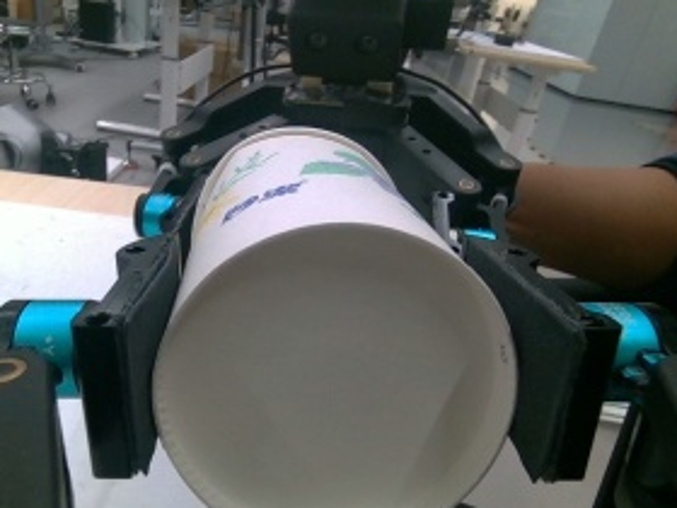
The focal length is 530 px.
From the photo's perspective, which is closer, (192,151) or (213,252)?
(213,252)

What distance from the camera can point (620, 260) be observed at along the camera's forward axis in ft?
1.060

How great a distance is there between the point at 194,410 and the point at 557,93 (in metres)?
6.307

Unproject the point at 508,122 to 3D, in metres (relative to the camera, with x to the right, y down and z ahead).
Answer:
(0.888, -0.696, 2.925)

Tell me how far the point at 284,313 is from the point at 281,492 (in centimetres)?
3.0

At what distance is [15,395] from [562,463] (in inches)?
3.01

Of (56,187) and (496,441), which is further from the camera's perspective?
(56,187)

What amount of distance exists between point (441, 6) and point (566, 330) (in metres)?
0.151

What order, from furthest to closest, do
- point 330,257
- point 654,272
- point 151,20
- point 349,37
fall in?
point 151,20 → point 654,272 → point 349,37 → point 330,257

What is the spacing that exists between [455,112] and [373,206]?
0.135 metres

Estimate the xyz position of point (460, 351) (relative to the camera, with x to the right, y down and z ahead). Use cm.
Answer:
(1.7, 1.4, 7.9)

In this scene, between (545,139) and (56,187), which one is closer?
(56,187)

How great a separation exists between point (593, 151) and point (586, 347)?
4267 millimetres

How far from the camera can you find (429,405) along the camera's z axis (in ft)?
0.264

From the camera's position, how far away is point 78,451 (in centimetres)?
23.2

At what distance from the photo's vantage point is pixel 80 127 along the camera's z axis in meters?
2.561

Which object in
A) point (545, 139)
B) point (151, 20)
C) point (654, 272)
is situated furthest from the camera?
point (151, 20)

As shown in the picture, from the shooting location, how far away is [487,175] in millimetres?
186

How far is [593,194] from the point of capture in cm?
31.4

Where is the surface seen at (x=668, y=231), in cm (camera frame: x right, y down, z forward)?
(18.3, -1.3, 31.8)

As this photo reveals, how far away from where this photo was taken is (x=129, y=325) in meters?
0.072

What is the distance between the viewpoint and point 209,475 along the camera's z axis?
0.257ft

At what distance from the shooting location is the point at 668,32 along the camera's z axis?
4850 millimetres
